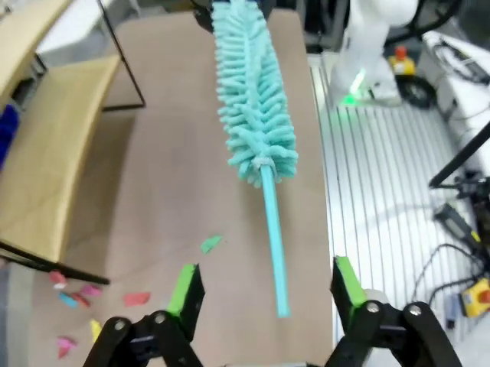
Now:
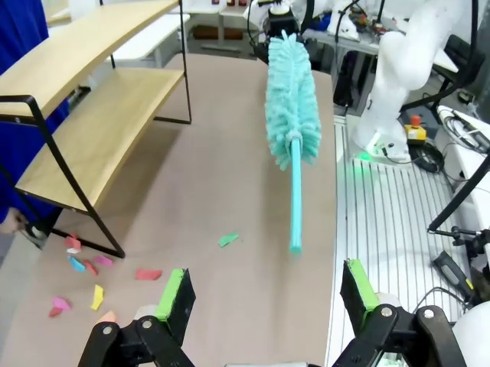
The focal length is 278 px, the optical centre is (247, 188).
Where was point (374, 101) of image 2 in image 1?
[353, 39]
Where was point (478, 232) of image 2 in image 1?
[482, 180]
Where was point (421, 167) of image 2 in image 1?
[412, 104]
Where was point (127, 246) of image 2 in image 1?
[109, 271]
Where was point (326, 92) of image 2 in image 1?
[293, 35]
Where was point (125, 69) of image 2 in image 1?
[57, 70]
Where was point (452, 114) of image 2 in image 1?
[440, 41]
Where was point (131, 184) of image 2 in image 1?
[96, 197]
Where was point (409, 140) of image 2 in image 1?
[396, 76]
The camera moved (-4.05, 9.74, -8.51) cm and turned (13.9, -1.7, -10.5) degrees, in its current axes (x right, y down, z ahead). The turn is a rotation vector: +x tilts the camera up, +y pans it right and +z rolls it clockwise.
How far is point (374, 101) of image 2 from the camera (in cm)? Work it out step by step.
Same point in image 1: (353, 39)
Lens distortion: too large to triangulate
Depth by eye ~ 78.7 cm
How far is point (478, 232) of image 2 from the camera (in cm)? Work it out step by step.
Same point in image 1: (482, 180)
Lens distortion: too large to triangulate
Depth by eye ~ 60.2 cm
